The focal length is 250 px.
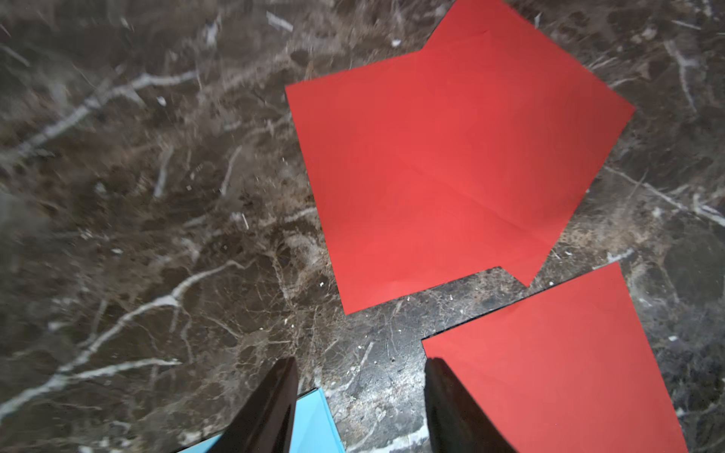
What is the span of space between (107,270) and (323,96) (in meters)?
0.219

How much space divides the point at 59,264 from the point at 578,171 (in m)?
0.440

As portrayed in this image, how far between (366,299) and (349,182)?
93 mm

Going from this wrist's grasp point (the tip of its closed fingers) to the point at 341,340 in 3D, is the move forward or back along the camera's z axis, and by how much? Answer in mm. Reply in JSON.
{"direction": "forward", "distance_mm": 112}

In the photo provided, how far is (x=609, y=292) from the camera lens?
22.1 centimetres

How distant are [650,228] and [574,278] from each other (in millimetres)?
86

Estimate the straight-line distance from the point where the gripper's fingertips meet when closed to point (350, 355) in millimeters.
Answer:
121

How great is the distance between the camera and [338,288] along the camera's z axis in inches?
8.23

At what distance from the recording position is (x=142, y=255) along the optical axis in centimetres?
20.3

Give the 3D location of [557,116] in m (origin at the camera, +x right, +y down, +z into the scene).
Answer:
(0.178, -0.093, 0.228)

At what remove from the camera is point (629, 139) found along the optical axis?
23.1 cm

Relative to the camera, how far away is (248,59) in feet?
0.713

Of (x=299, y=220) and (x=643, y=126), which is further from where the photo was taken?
(x=643, y=126)

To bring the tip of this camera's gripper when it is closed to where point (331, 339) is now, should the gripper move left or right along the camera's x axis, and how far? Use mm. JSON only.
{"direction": "left", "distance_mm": 23}

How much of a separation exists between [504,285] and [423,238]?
7.9cm

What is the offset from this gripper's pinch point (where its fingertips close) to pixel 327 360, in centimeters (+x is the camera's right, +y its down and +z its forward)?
(-2.6, 5.1, 11.0)

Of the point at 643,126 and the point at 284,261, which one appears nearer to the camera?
the point at 284,261

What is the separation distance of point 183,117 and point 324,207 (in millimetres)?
137

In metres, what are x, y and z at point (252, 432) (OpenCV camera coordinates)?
(-0.026, 0.047, 0.062)

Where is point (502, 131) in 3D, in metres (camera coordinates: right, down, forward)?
(0.127, -0.078, 0.225)

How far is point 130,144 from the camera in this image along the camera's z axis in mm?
208

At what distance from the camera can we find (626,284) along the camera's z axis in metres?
0.223

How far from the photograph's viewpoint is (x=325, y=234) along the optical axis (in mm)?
211

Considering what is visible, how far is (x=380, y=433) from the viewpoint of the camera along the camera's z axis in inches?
8.04

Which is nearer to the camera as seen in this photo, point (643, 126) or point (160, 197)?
point (160, 197)
